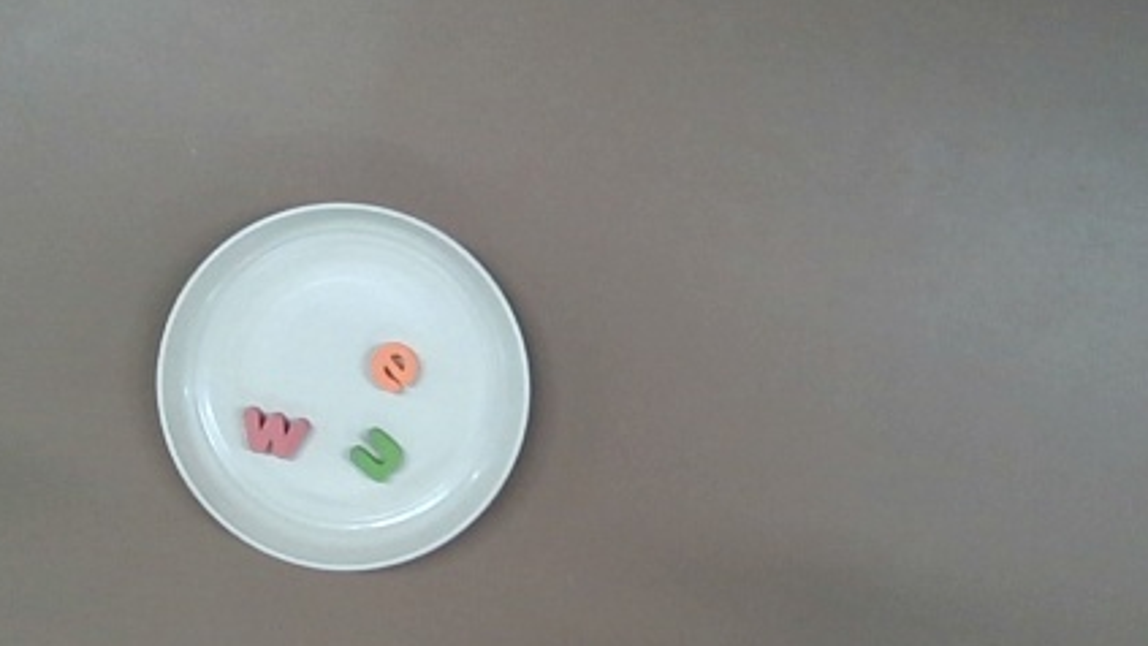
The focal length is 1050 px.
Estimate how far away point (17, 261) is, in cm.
57.9
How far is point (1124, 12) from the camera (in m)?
0.550
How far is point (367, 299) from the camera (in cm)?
57.2
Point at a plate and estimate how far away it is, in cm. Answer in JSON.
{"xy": [280, 327], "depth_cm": 57.6}
